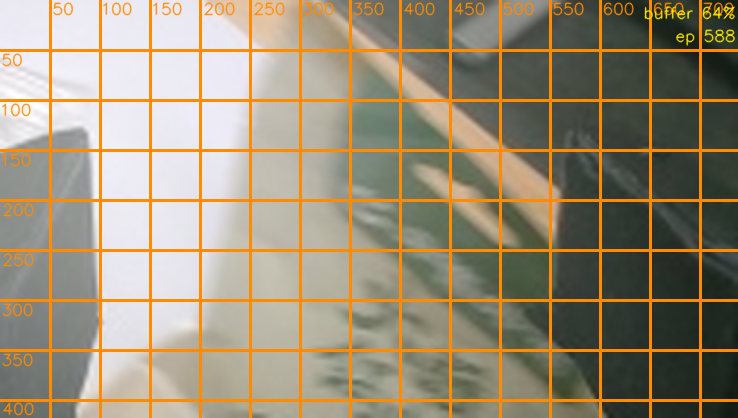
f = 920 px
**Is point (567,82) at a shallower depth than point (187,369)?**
nope

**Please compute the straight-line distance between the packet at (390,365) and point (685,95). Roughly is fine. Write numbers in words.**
one hundred fifty-nine centimetres

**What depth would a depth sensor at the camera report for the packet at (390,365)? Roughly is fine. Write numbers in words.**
twenty-four centimetres

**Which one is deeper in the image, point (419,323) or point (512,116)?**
point (512,116)

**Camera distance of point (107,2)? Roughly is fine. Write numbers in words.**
forty-two centimetres

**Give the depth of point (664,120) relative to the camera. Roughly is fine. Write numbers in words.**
one hundred sixty-five centimetres

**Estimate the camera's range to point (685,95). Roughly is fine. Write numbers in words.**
one hundred seventy-two centimetres

